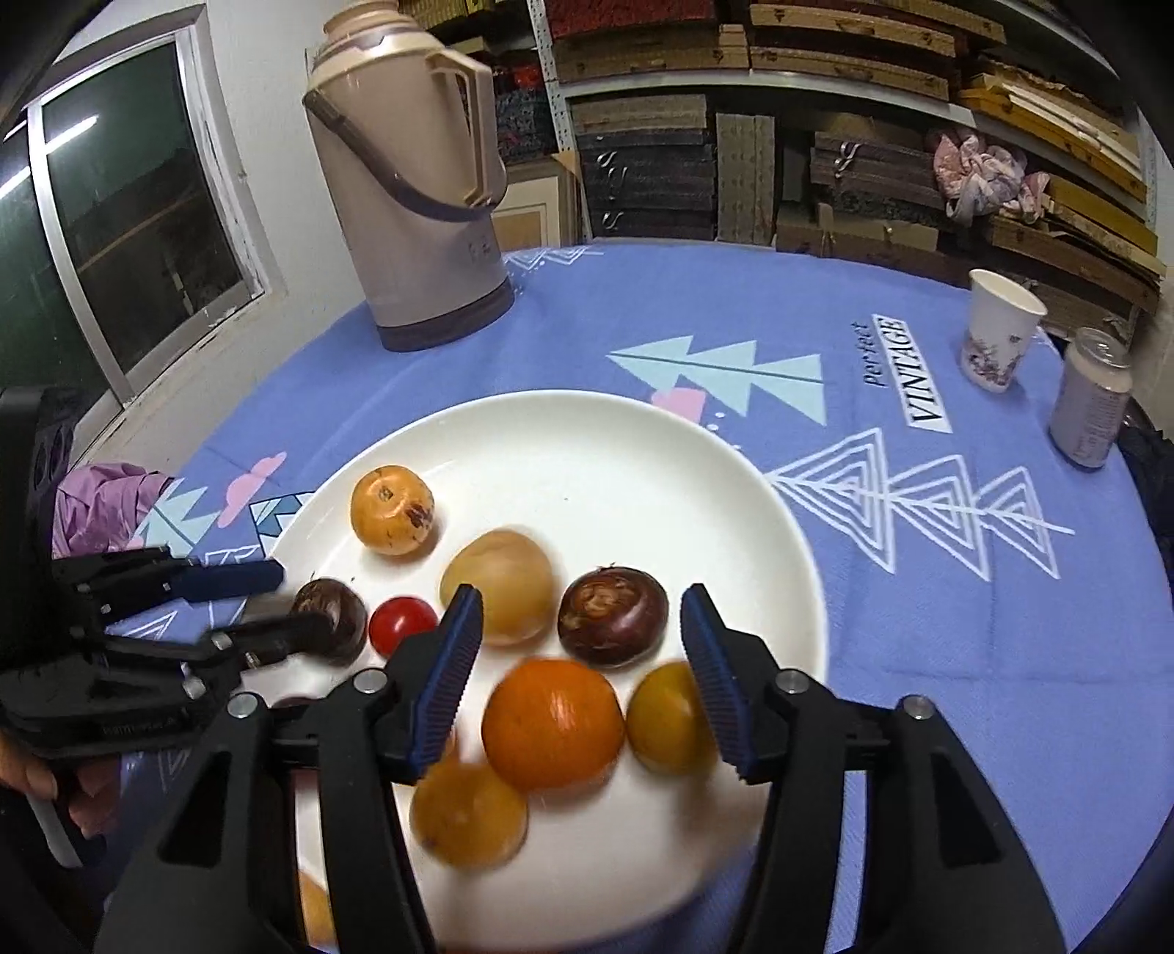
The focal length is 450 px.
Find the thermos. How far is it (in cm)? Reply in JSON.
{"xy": [409, 183], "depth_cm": 28.8}
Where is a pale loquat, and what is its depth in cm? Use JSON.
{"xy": [500, 584], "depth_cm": 15.6}
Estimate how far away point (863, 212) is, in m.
0.841
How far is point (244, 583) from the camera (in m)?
0.164
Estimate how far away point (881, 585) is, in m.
0.169
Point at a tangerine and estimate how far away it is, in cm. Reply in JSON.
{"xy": [551, 723], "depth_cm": 11.6}
